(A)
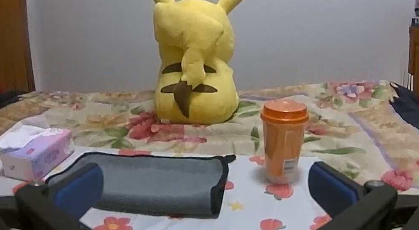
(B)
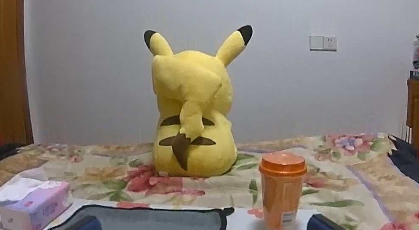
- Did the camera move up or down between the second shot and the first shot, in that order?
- down
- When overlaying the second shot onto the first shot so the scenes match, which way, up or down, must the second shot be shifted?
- up
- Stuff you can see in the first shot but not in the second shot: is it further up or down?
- down
